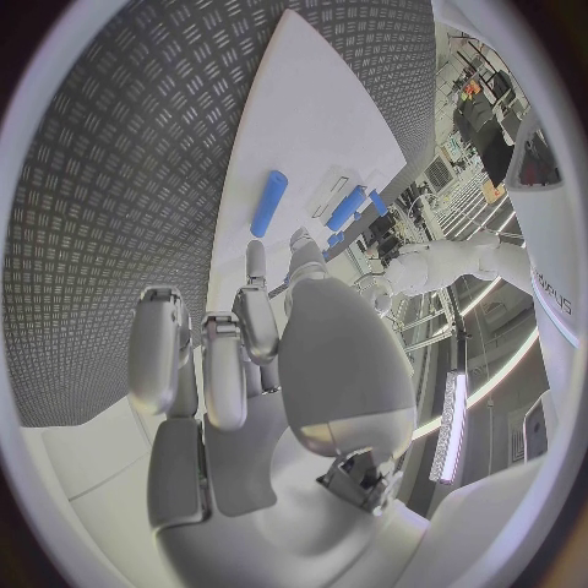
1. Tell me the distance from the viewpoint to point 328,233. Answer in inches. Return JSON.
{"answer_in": 13.1}
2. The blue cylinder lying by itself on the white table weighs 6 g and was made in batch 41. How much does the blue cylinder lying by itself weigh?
The blue cylinder lying by itself weighs 6 g.
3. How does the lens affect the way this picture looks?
The wide-angle lens bends the scene into a rounded view with dark corners.
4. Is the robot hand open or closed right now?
Partly open
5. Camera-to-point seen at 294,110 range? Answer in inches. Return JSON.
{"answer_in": 3.0}
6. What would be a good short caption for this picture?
Robot hand over a white worktable
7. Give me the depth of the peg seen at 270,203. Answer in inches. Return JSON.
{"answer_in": 4.5}
